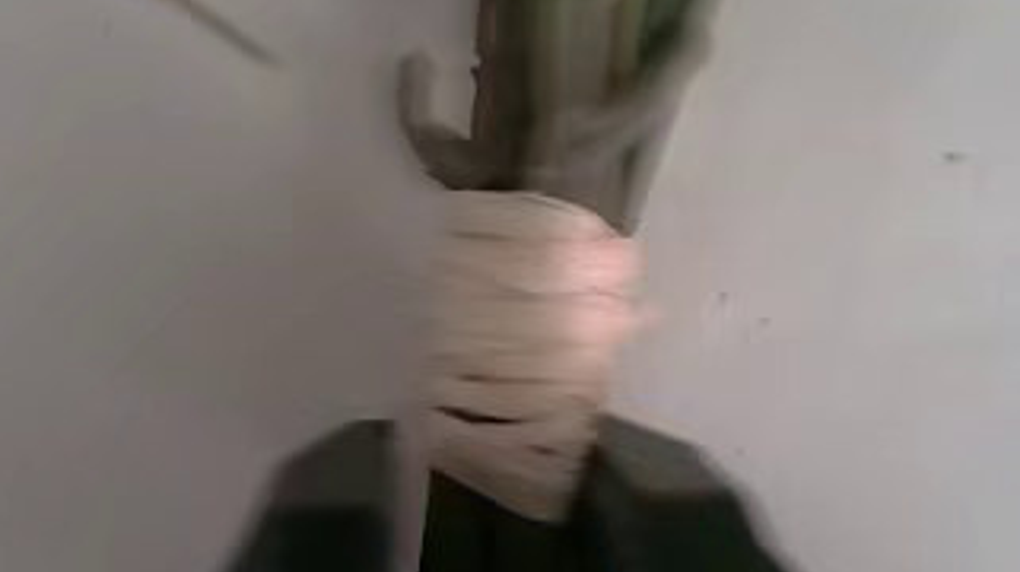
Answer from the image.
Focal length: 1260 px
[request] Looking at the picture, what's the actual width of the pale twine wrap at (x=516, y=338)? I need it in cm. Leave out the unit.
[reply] 1.3
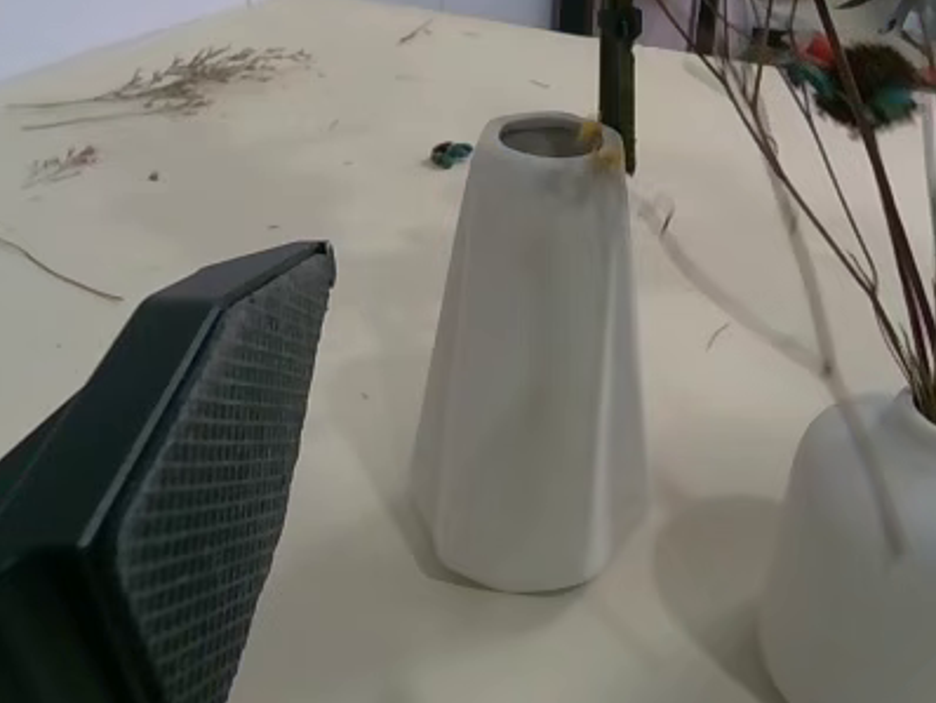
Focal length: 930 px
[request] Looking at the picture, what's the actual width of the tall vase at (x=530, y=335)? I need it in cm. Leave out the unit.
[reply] 6.1
